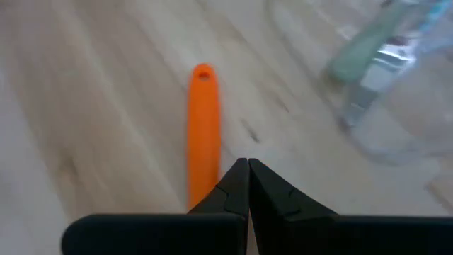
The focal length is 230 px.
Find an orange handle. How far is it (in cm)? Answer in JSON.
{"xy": [203, 127], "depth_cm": 11.6}
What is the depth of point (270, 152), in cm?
12.2
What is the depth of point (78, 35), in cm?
14.0
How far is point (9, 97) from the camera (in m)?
0.12
